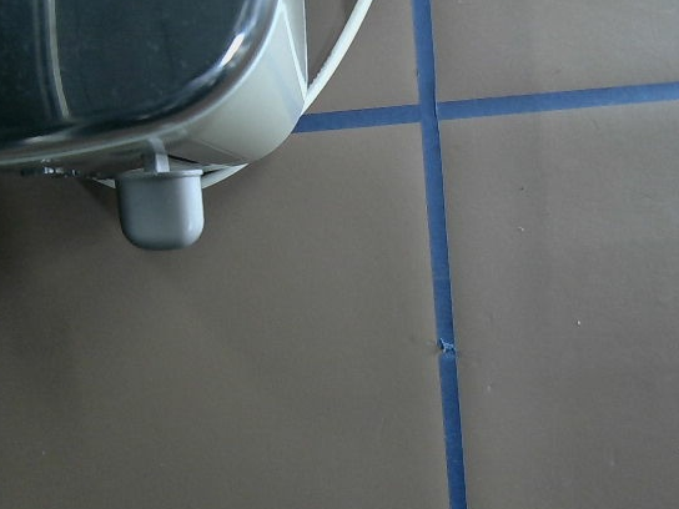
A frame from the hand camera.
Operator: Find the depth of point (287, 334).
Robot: Approx. 334 millimeters.
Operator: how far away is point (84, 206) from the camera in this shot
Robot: Approx. 326 millimeters.
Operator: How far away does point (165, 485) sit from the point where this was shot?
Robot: Approx. 342 millimeters.
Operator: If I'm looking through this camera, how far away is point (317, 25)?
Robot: Approx. 317 millimeters.
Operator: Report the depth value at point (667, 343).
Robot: Approx. 336 millimeters.
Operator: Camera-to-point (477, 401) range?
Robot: Approx. 338 millimeters.
